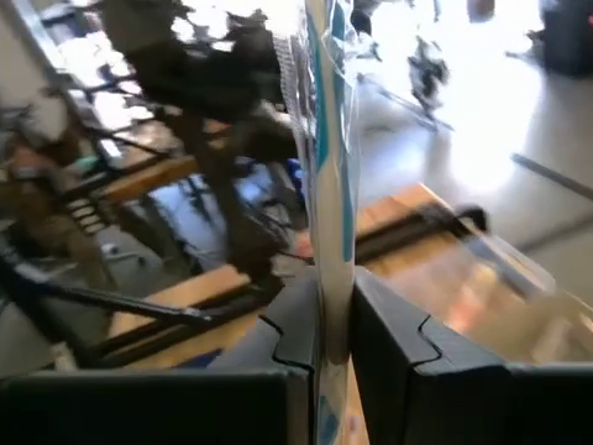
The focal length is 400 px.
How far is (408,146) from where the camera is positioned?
2.926m

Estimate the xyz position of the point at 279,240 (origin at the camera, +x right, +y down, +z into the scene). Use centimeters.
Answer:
(-3.1, 3.3, 76.2)

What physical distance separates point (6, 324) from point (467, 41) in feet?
16.015

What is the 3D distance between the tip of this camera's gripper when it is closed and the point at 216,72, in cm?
33.9

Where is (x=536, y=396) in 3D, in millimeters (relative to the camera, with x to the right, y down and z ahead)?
(21, 15, 35)

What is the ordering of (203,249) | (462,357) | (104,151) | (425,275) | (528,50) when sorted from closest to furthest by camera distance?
(462,357), (425,275), (104,151), (203,249), (528,50)

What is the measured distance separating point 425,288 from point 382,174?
2.114 m

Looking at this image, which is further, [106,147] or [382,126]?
[382,126]

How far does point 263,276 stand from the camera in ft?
2.515

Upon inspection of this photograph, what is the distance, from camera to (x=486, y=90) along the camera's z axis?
3.248m

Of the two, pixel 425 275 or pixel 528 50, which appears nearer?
pixel 425 275

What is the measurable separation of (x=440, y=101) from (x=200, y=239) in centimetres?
223.4

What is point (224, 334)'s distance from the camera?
744mm

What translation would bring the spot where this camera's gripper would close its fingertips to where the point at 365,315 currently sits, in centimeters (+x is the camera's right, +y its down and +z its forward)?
(0.2, 0.2, -2.6)

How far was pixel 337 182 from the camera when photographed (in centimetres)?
8.9

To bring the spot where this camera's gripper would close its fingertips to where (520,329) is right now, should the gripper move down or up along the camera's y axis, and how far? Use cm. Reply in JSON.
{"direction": "down", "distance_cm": 11.7}

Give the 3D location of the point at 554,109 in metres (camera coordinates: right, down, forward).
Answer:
(1.732, -0.760, 2.643)

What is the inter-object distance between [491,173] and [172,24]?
2.288 metres

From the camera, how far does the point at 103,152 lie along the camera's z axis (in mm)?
1831

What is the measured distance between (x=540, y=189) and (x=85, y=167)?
222.5 cm

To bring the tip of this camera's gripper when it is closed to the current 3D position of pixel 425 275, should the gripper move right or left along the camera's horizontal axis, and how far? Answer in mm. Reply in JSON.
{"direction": "right", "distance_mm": 209}

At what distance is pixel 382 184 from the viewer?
259.6 centimetres

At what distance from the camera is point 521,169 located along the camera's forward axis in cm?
222.2

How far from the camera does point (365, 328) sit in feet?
0.275

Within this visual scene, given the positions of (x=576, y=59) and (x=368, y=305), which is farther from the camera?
(x=576, y=59)

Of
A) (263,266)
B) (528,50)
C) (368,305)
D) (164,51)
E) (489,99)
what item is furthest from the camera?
(528,50)

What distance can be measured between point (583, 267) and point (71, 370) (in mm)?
1758
